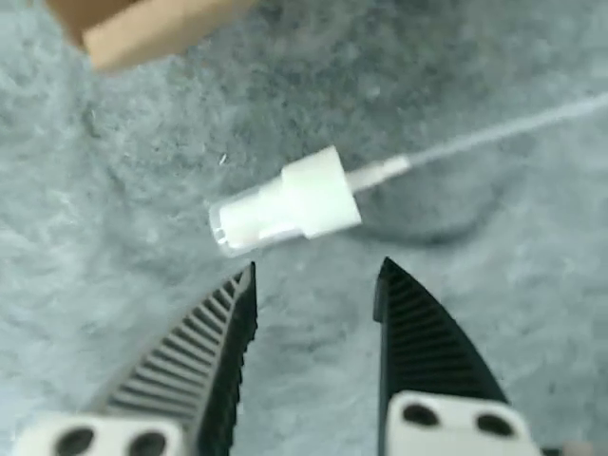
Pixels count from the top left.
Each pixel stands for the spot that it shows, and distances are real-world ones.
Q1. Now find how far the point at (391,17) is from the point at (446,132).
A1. The actual distance between the point at (446,132) and the point at (391,17) is close to 35 mm.

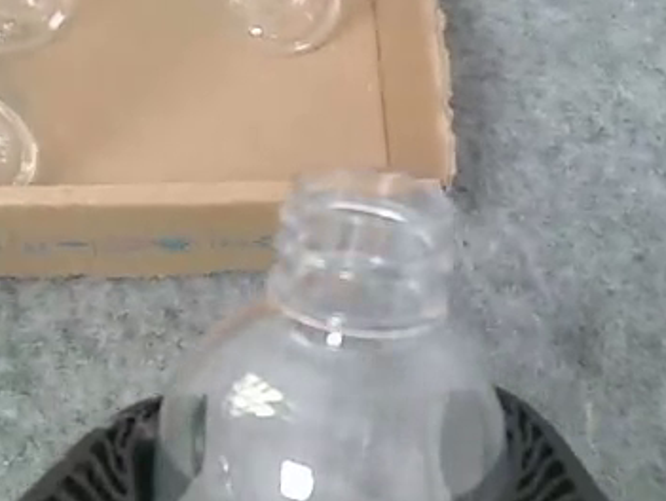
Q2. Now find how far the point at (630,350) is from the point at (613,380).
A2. The actual distance between the point at (613,380) and the point at (630,350) is close to 10 mm.

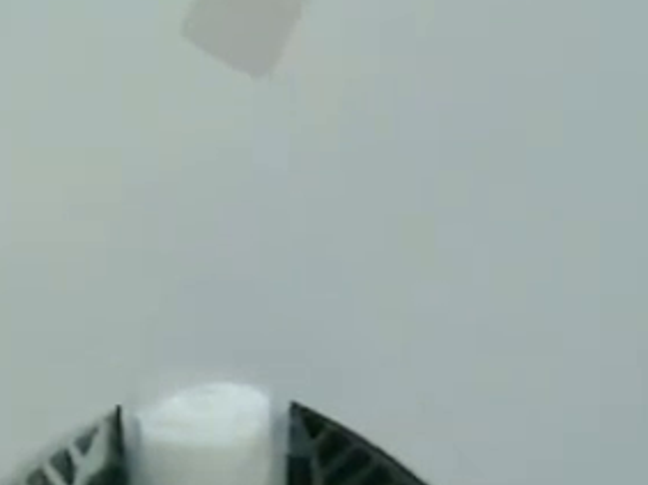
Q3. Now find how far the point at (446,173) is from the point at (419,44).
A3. The actual distance between the point at (419,44) and the point at (446,173) is close to 72 mm.

